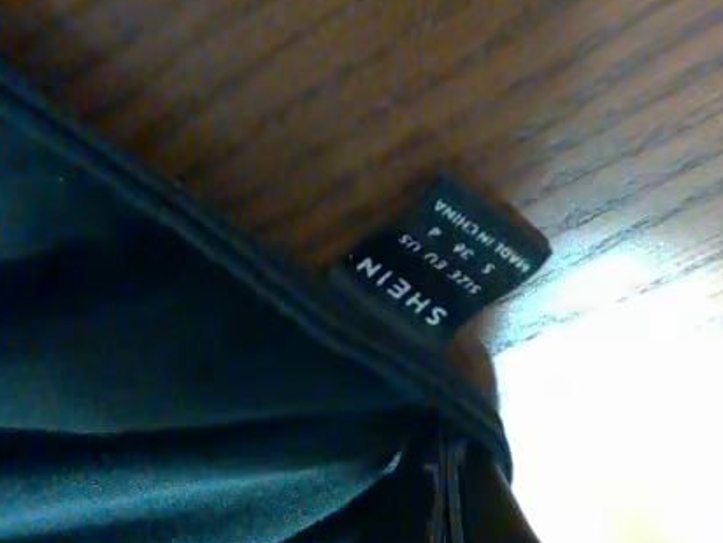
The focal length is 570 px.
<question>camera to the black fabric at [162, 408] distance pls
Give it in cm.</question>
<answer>roughly 8.7 cm</answer>
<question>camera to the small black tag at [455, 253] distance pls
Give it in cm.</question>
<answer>roughly 7.8 cm</answer>
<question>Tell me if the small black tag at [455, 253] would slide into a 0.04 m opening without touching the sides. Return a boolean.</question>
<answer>true</answer>
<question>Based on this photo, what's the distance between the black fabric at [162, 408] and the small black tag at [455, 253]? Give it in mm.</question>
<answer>roughly 51 mm</answer>
